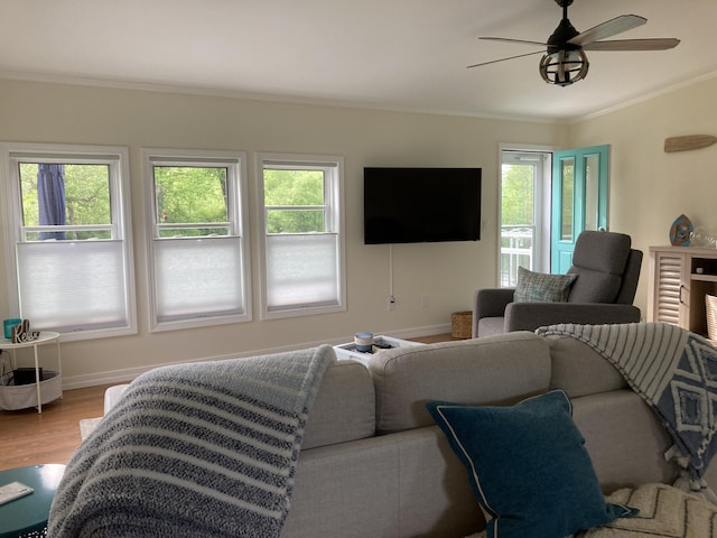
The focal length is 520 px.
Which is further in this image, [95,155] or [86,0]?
[95,155]

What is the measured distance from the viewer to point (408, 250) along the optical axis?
527 centimetres

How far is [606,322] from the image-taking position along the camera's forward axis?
339 cm

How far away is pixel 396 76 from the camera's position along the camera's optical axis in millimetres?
4242

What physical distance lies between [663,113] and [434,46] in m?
2.83

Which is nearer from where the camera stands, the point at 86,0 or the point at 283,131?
the point at 86,0

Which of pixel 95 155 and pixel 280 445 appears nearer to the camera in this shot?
pixel 280 445

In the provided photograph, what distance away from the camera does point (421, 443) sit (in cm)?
134

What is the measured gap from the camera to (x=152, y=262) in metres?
4.11

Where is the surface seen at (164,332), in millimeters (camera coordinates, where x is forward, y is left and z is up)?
(4207, 1568, -511)

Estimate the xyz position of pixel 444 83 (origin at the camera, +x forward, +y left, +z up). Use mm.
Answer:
(4508, -741, 1603)

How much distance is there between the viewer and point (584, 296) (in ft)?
11.9

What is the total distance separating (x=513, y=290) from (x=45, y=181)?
141 inches

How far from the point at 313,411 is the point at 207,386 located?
26cm

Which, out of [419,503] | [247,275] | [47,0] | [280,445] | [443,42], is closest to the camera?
[280,445]

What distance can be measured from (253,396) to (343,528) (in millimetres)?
401

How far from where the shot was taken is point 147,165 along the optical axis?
13.2 feet

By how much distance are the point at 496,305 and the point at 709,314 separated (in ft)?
6.33

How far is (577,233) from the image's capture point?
562cm

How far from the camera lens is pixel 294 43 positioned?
343cm

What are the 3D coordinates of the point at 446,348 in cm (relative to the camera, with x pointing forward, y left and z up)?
(150, -25, -23)

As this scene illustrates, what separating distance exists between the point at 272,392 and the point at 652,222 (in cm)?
523

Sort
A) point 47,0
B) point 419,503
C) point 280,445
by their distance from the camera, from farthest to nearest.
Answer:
point 47,0 > point 419,503 > point 280,445
